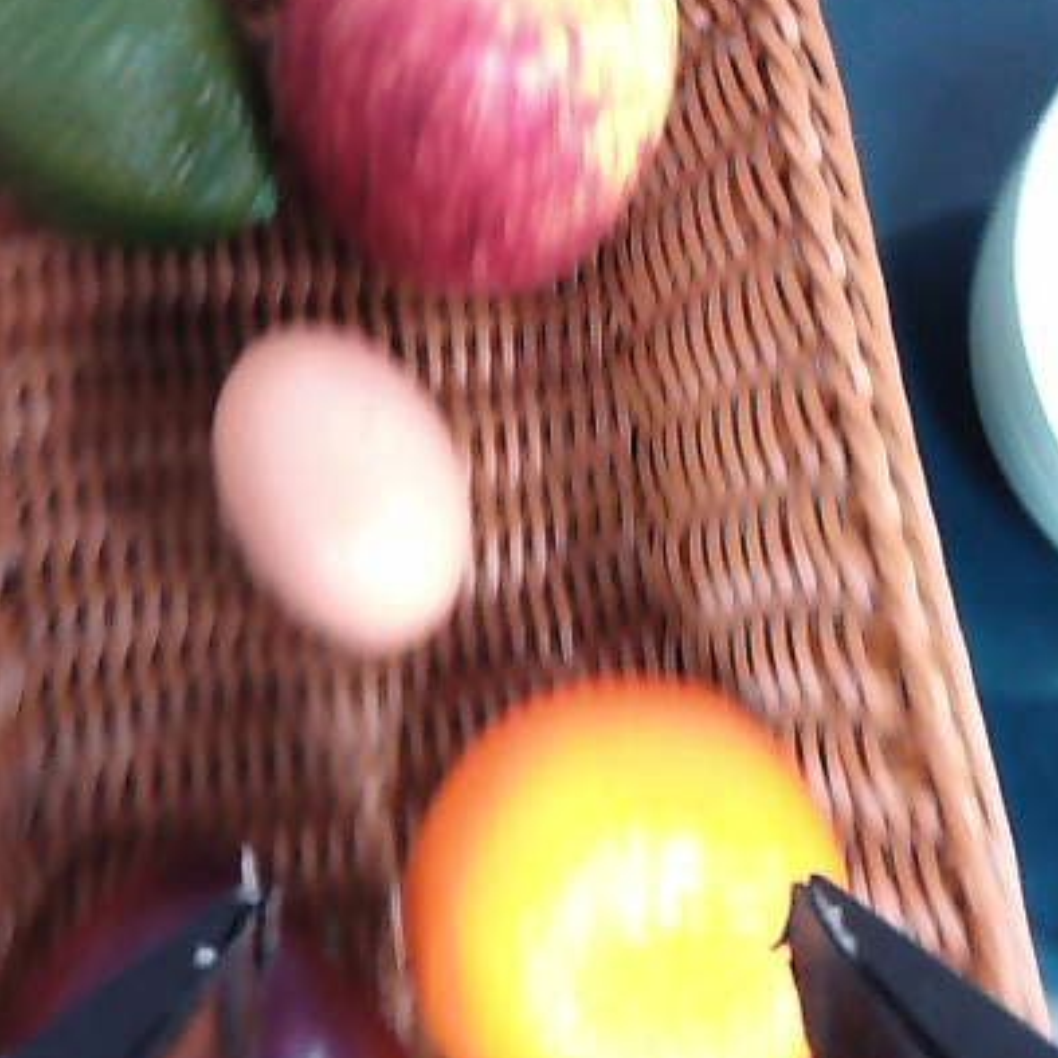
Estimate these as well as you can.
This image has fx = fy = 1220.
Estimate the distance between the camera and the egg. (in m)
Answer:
0.211 metres.
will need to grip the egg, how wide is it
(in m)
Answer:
0.042 metres.
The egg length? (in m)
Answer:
0.061 metres.
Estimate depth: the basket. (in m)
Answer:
0.227 metres.
